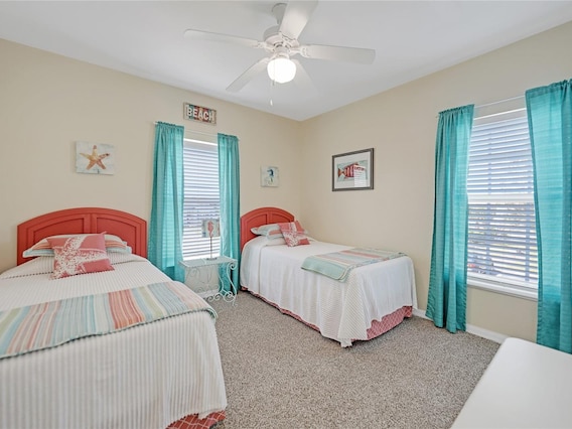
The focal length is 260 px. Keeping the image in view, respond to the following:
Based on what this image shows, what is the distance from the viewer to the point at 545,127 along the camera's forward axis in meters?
2.11

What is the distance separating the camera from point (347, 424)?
1.53 m

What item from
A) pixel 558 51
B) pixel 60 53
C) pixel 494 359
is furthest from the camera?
pixel 60 53

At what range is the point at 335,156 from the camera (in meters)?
3.97

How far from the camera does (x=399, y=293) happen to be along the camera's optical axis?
9.05 ft

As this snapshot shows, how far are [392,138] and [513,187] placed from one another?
135 centimetres

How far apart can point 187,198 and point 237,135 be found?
117 cm

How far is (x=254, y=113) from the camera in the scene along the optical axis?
159 inches

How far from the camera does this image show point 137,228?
10.1ft

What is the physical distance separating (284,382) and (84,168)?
281 centimetres

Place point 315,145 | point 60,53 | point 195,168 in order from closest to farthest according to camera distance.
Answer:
point 60,53
point 195,168
point 315,145

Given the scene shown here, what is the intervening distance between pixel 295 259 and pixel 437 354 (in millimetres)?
1560

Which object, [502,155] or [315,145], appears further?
[315,145]

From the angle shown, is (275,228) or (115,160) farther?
(275,228)

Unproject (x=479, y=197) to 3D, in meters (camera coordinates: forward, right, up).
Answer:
(2.57, 1.91, 0.16)

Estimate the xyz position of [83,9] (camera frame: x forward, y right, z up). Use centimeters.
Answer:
(204, -155, 156)

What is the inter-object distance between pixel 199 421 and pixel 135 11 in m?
2.84

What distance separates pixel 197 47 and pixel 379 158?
93.5 inches

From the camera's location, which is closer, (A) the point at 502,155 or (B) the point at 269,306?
(A) the point at 502,155

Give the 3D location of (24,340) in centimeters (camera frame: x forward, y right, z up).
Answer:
(111, -108, -52)

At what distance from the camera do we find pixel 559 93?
2044 mm

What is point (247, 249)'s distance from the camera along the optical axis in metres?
3.81

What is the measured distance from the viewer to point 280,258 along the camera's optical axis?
3.18 meters
